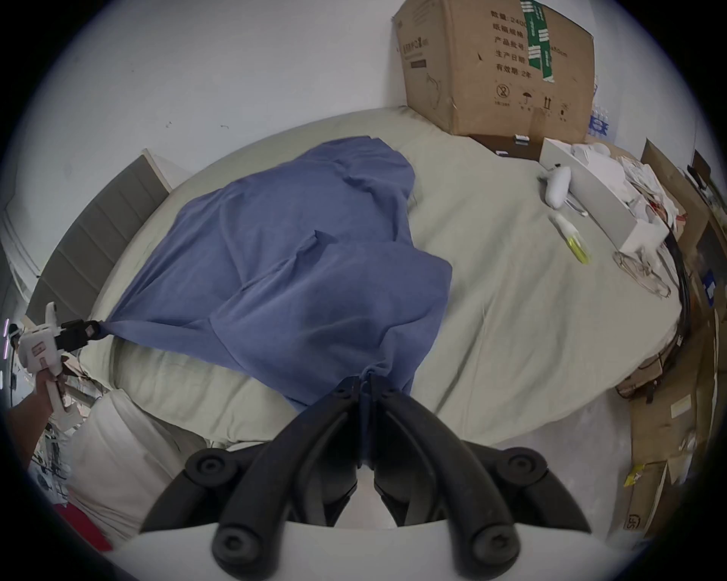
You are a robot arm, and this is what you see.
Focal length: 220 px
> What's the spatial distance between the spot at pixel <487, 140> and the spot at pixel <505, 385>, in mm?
560 millimeters.
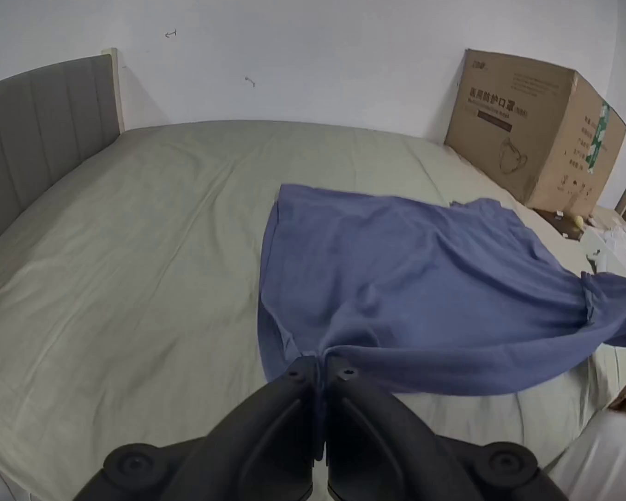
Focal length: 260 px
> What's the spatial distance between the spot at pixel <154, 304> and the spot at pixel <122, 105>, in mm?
1104 millimeters.
